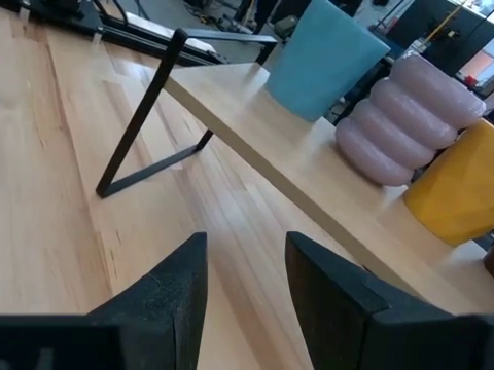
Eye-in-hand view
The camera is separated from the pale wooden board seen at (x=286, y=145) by 0.280 m.
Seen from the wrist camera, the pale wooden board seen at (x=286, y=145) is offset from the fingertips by 0.046 m right.
